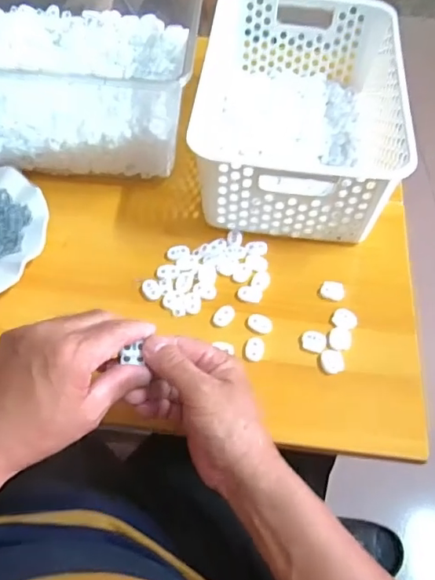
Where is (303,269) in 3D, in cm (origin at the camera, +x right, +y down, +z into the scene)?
(8.8, -2.1, 54.0)

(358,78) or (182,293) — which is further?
(358,78)

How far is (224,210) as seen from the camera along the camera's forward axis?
1.746 feet

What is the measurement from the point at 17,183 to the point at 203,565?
16.77 inches

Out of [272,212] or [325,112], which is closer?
[272,212]

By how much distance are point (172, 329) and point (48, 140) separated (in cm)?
24.0

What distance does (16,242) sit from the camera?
53.2 cm

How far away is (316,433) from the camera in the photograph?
456 millimetres

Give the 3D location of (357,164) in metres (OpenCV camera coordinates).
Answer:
(0.160, -0.143, 0.600)

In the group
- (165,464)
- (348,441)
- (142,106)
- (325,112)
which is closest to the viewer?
(348,441)

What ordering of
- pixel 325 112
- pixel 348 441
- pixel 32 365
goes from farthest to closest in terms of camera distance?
pixel 325 112
pixel 348 441
pixel 32 365

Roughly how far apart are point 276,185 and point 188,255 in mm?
131

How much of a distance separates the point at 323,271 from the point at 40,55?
0.452 m

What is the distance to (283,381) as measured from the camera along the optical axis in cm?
47.3

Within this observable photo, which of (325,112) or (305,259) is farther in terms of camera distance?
(325,112)

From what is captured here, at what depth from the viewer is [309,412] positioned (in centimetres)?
46.4

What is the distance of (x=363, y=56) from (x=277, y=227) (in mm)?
288

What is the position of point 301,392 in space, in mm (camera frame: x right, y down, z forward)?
(76, 92, 470)

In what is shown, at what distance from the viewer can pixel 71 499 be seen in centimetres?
48.5

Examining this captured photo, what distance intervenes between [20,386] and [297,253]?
31.8 cm

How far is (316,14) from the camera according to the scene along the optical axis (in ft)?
2.123

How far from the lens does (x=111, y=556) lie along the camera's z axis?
1.371 feet

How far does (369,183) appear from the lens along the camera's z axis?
1.566 ft
